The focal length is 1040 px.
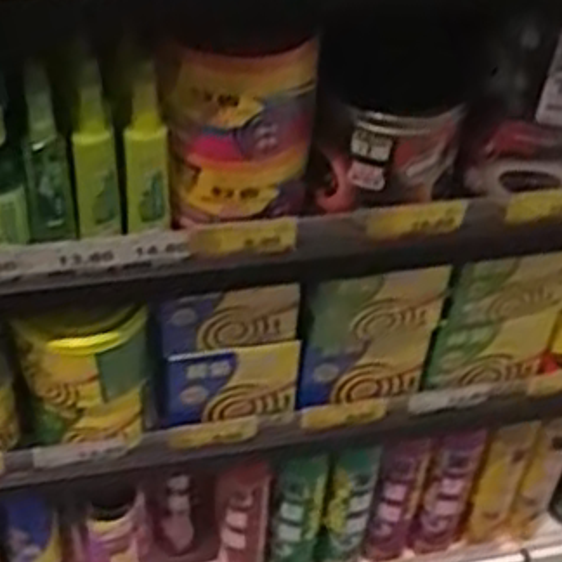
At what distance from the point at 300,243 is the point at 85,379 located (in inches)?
9.83

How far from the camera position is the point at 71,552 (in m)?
1.407

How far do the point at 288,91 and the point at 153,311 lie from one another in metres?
0.251

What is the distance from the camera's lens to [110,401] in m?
1.045

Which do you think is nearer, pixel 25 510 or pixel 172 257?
pixel 172 257

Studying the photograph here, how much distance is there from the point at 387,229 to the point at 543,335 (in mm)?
307

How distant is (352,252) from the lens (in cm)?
96.3

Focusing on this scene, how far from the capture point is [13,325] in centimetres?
95.5

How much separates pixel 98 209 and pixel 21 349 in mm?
186

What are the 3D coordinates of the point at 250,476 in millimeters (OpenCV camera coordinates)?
(-35, 228, 1220)

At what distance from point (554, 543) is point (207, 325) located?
2.590 feet

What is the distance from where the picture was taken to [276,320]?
3.378 feet

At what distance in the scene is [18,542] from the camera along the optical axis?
120.2cm

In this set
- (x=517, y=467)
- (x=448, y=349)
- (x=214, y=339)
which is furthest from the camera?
(x=517, y=467)

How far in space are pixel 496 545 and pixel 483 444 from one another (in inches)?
10.42

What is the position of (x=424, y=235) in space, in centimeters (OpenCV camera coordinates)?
(13.5, -4.3, 97.8)

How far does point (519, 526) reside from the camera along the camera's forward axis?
148.3 centimetres

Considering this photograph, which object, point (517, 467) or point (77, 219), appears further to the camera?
point (517, 467)

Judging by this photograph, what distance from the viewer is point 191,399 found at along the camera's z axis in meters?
1.087

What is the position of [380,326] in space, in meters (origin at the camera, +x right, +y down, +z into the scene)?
(0.103, 0.047, 1.069)

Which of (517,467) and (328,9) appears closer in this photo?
(328,9)

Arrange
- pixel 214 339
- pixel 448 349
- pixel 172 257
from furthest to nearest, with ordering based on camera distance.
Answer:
pixel 448 349 > pixel 214 339 > pixel 172 257

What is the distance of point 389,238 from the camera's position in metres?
0.963
